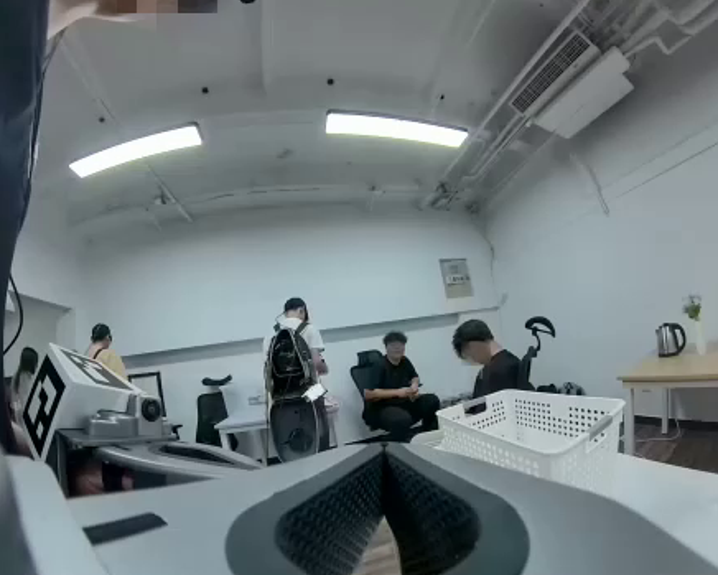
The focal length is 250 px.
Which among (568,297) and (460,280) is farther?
(460,280)

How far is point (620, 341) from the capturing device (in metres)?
1.65

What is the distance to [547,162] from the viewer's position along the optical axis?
7.826 ft

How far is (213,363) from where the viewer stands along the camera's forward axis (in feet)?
8.68

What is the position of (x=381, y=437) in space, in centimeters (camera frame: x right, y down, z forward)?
(24.0, 179.9, 266.4)

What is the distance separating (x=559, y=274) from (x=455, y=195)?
1.76 m

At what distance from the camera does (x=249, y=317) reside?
2799mm

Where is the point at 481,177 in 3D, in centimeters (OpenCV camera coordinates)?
(165.4, -157.6, 311.5)

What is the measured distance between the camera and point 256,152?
2505 millimetres

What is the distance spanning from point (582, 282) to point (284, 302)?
339.2 centimetres

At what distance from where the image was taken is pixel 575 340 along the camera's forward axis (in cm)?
216.6

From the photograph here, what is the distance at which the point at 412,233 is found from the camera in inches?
134.72

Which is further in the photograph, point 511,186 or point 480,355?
point 511,186

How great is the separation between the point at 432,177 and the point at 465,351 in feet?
8.61

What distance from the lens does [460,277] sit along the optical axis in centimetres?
335.5

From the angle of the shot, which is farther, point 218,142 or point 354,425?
point 354,425

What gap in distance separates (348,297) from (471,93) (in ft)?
8.66

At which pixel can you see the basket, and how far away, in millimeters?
[532,430], 496 millimeters
